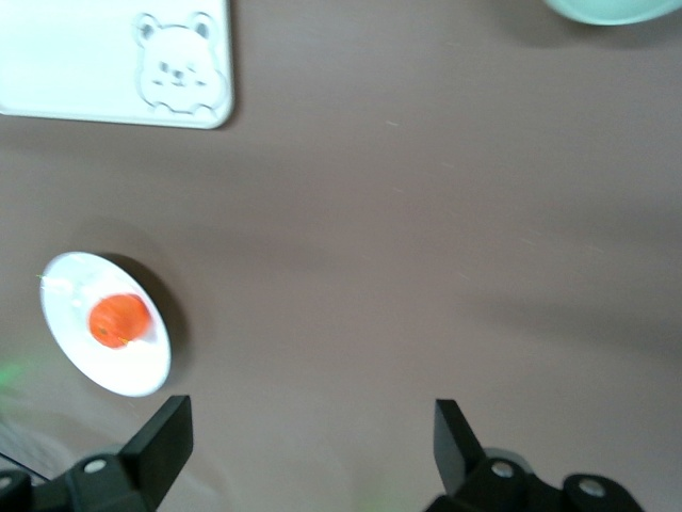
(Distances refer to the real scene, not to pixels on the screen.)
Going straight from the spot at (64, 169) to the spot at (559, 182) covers sixty centimetres.
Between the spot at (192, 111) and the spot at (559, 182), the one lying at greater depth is the spot at (192, 111).
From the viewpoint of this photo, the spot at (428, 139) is thirty-eight centimetres away.
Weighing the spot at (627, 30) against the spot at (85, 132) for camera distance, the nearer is the spot at (627, 30).
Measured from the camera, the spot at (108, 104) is forty-nine centimetres away.
